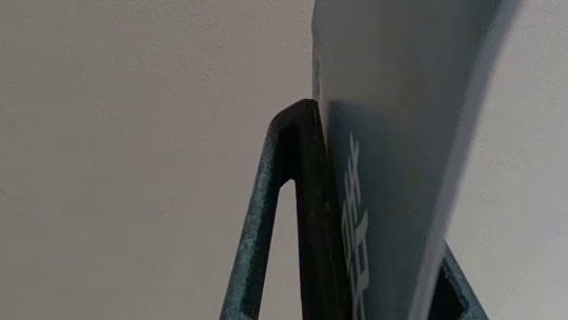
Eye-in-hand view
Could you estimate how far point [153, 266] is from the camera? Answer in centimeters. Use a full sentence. The camera sees point [153, 266] at a depth of 39.9cm.
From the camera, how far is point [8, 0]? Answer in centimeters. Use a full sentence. The estimated depth of point [8, 0] from the camera is 28.0cm.
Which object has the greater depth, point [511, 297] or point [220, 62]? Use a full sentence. Out of point [511, 297] and point [220, 62], the one further from the camera is point [511, 297].
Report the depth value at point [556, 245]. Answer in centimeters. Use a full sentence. The z-distance from the camera to point [556, 245] is 46.9cm.
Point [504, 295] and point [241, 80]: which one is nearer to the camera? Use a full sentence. In the depth comparison of point [504, 295] and point [241, 80], the closer one is point [241, 80].
